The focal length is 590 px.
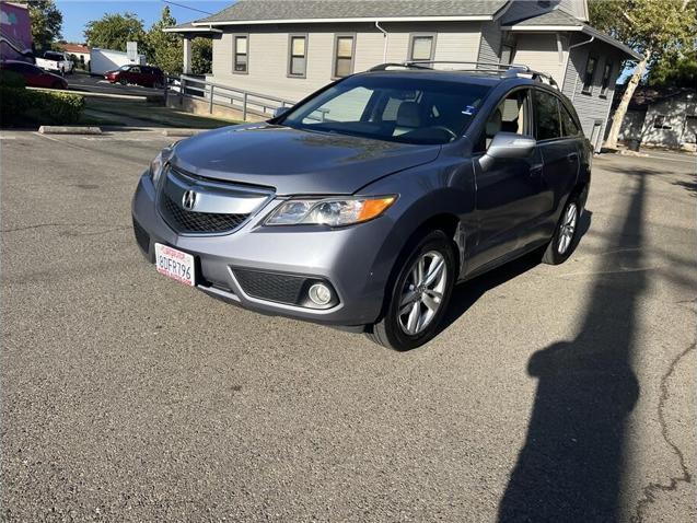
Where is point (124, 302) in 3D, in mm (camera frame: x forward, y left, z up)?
(3971, 1520, -278)

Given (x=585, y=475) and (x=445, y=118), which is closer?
(x=585, y=475)

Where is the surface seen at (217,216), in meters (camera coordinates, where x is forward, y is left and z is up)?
(3.18, 0.71, 0.25)

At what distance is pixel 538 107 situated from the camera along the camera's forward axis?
490 cm

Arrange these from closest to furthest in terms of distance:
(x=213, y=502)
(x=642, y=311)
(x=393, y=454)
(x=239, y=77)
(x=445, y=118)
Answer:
(x=213, y=502)
(x=393, y=454)
(x=445, y=118)
(x=642, y=311)
(x=239, y=77)

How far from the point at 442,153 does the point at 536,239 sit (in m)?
1.80

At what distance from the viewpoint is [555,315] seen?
15.2 feet

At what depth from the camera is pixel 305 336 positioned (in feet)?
12.2

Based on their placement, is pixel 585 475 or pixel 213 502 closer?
pixel 213 502

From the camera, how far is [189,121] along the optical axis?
18308 millimetres

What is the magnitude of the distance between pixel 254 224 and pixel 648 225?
25.2 feet

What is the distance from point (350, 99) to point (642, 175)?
581 inches

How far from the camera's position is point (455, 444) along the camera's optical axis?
2809mm

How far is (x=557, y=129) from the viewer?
17.4 ft

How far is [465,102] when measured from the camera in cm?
417

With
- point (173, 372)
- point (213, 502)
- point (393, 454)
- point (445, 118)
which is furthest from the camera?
point (445, 118)

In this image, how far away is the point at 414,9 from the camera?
18221 millimetres

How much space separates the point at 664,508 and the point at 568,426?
614 millimetres

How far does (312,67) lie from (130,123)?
767 centimetres

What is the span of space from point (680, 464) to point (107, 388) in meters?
2.85

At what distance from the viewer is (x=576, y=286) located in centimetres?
545

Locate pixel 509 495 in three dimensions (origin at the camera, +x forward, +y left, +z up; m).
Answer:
(2.50, -0.69, -1.00)

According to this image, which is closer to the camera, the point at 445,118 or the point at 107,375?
the point at 107,375
